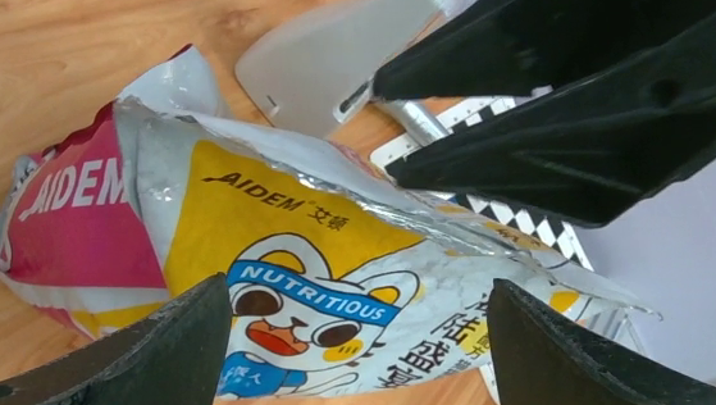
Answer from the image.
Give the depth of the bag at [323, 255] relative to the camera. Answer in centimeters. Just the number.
23.5
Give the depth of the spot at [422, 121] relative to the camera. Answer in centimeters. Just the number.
62.3
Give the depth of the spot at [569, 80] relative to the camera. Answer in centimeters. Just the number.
21.5
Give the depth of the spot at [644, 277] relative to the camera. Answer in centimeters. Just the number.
84.4
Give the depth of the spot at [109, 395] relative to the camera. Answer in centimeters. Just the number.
7.6
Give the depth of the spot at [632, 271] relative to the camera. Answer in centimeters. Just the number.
85.4
